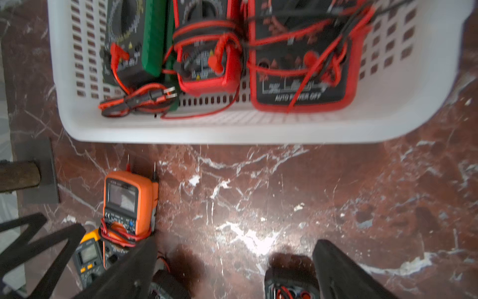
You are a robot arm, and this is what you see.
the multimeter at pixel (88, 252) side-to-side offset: 0.273 meters to the left.
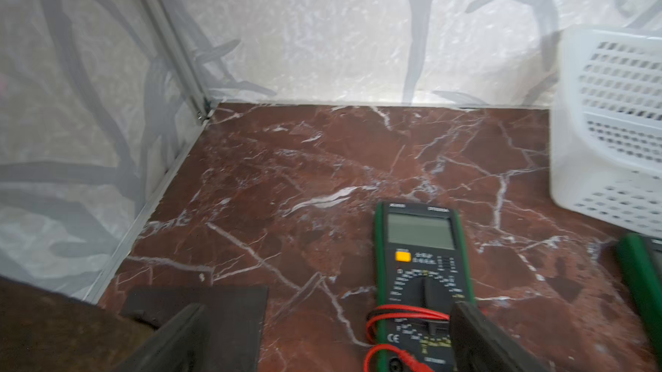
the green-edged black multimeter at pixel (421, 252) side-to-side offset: 0.088 meters to the right.
